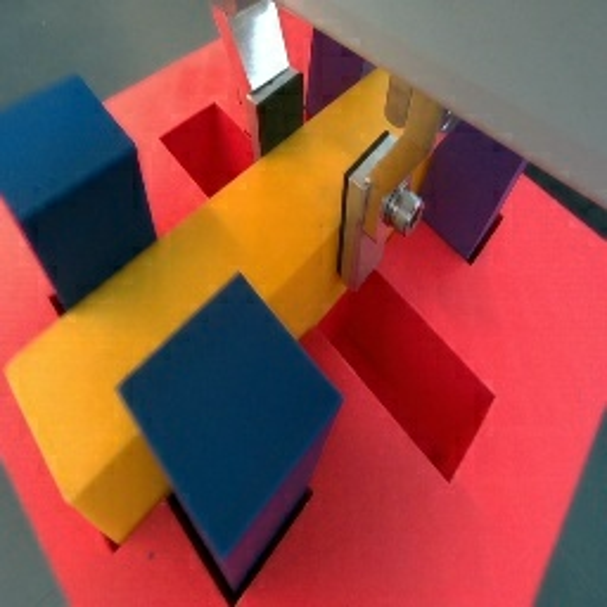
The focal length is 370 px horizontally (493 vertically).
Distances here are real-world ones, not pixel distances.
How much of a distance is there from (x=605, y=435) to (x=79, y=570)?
0.804 feet

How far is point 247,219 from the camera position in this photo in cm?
11.9

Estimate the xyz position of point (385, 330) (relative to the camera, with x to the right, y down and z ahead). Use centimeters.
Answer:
(4.0, 0.9, 16.8)

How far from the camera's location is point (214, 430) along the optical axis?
0.067 m

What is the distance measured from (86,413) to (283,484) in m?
0.052

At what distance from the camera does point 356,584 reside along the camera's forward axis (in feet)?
0.349

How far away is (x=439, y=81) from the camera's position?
60mm

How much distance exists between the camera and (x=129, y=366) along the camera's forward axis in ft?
0.308

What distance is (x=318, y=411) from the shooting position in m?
0.070

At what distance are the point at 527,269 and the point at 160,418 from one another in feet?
0.533

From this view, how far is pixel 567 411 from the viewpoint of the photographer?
136 mm

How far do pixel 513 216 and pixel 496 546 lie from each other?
0.378 ft

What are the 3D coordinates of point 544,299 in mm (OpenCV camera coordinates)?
(106, -1, 157)

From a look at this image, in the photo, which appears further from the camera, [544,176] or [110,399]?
[544,176]

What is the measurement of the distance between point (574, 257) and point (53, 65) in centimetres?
34.3

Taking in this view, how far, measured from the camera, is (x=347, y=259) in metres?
0.124

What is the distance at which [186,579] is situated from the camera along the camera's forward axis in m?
0.102

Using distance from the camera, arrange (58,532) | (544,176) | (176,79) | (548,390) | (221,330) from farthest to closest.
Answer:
1. (544,176)
2. (176,79)
3. (548,390)
4. (58,532)
5. (221,330)

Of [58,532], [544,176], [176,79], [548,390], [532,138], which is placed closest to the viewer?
[532,138]

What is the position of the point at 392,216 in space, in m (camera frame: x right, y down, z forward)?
(0.027, -0.019, 0.106)

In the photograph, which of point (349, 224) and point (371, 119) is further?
point (371, 119)

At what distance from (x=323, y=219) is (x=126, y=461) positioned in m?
0.076

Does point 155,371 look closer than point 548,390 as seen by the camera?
Yes
